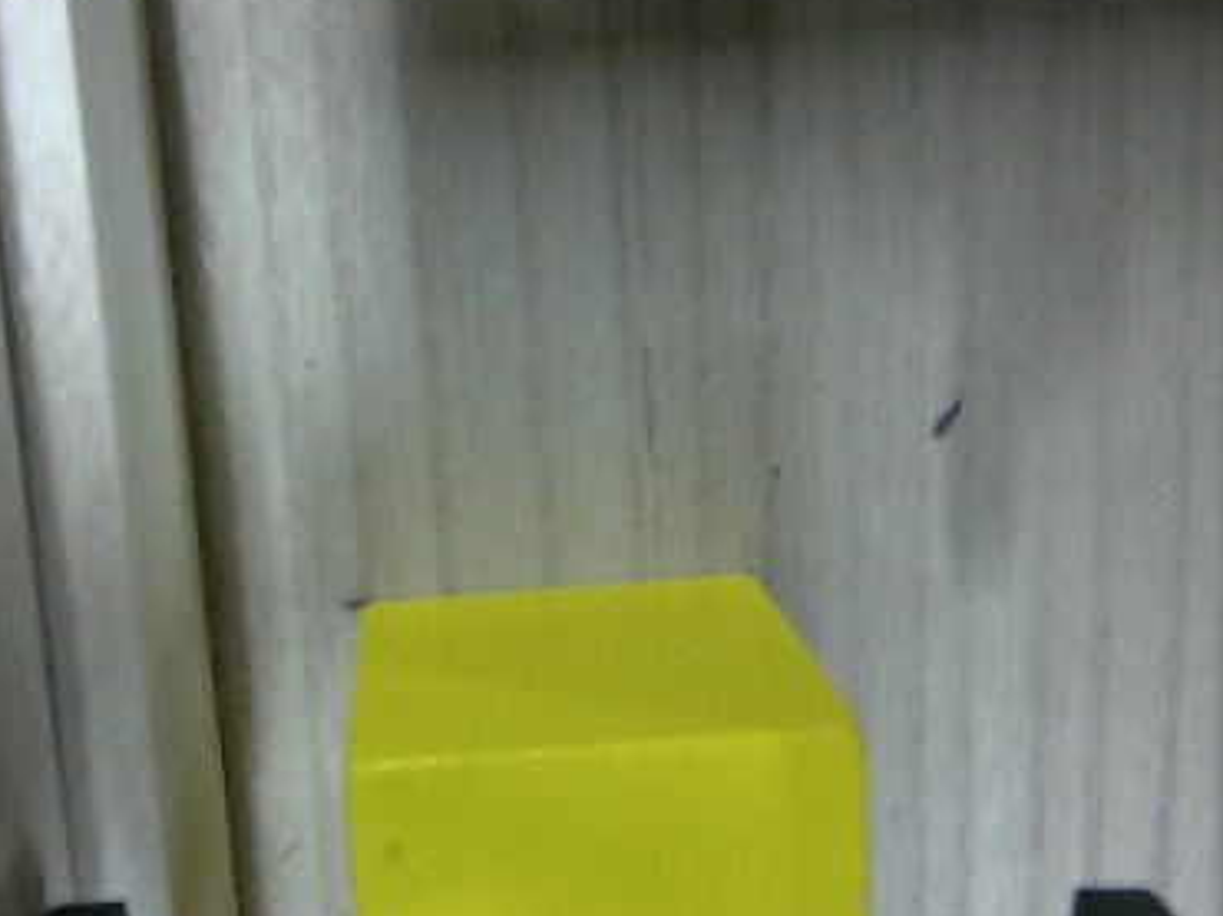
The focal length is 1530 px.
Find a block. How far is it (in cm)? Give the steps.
Position in the image: (606, 785)
Opposite edges: (354, 888), (863, 869)
Size in the image = sqrt((863 - 354)^2 + (888 - 869)^2) = 509 px
True size: about 4.9 cm
Distance = focal length * true size / size in the image = 1530 * 4.9 / 509 = 14.7 cm
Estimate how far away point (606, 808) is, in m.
0.145
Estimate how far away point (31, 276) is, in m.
0.141
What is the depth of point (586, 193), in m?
0.180
